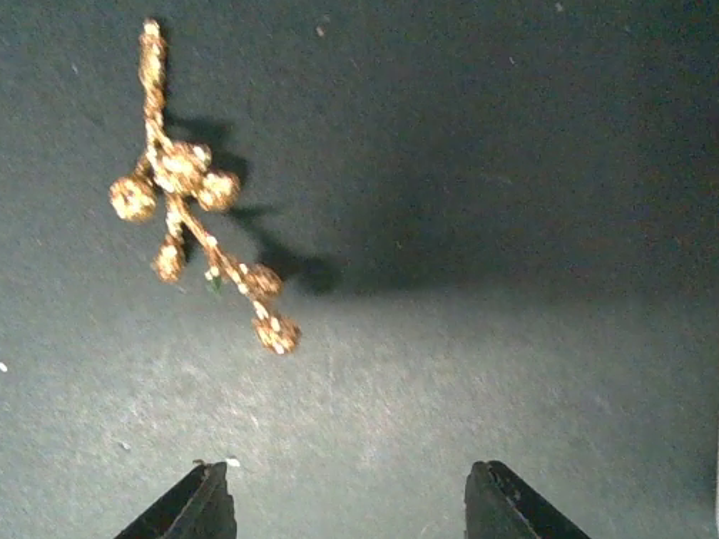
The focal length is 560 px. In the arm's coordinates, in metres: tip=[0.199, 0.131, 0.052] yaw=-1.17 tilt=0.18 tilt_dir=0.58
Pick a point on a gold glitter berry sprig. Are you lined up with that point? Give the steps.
Gold glitter berry sprig: pixel (181, 167)
Spot straight below the gripper: (356, 383)
Offset right in the image ≈ -0.037 m
Offset up in the image ≈ 0.054 m
Image right, in the arm's axes = (cos(yaw), sin(yaw)) = (cos(-1.17), sin(-1.17)) = (0.390, -0.921)
Image up, in the arm's axes = (-sin(yaw), cos(yaw)) = (0.921, 0.390)
Move = offset right × image right + offset up × image up = -0.037 × (0.390, -0.921) + 0.054 × (0.921, 0.390) = (0.035, 0.055) m
Target = tip + move = (0.199, 0.131) + (0.035, 0.055) = (0.234, 0.186) m
Length of the move = √(0.035² + 0.055²) = 0.065 m
Lined up (within 0.02 m)? 0.065 ≥ 0.02, so no
